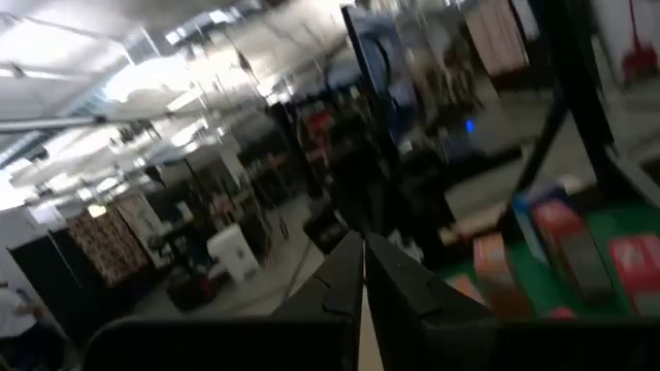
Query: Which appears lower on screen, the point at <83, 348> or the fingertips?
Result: The point at <83, 348> is lower in the photo.
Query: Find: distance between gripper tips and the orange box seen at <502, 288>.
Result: That's about 40.2 centimetres.
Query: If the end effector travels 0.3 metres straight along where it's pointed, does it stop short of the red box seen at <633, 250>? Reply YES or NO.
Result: NO.
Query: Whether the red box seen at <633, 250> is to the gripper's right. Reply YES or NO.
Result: YES.
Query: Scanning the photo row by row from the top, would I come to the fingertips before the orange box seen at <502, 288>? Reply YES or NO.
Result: YES.
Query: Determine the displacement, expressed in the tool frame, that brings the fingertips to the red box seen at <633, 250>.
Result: It's 28.9 centimetres to the right, 11.6 centimetres down and 19.4 centimetres forward.
